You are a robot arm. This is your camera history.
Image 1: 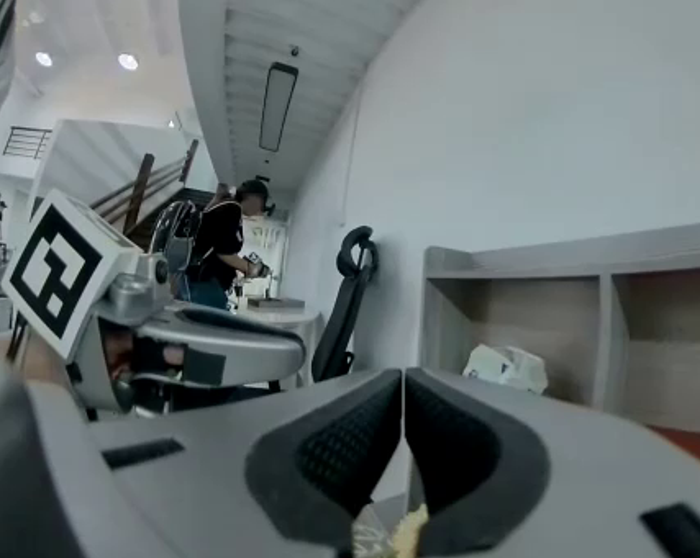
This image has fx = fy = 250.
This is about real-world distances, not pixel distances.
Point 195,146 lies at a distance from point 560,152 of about 6.9 m.
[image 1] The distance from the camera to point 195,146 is 5.1 m.
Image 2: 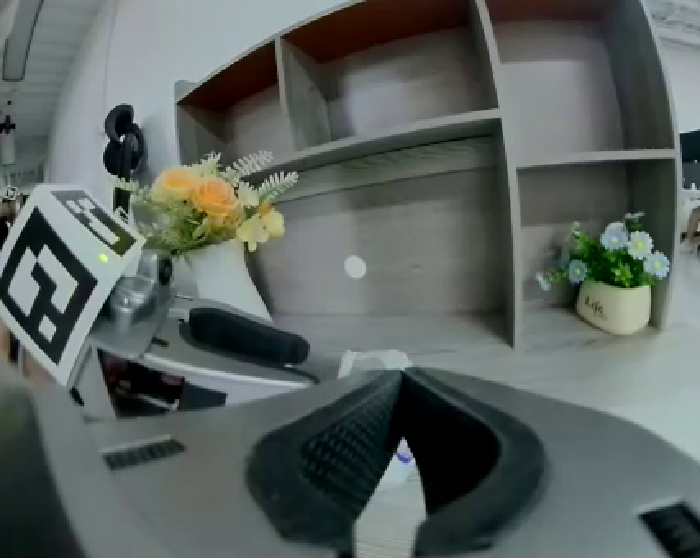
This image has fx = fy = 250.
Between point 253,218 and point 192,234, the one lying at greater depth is point 253,218.
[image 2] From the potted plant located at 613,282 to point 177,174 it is 0.6 m.
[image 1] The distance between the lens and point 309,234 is 2.4 m.
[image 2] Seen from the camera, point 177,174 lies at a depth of 0.2 m.
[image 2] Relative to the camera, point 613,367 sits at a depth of 0.2 m.
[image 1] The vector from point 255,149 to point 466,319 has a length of 3.3 m.
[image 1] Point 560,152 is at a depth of 0.3 m.
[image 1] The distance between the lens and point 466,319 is 0.5 m.
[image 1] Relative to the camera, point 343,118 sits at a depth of 1.9 m.
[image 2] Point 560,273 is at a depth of 0.3 m.
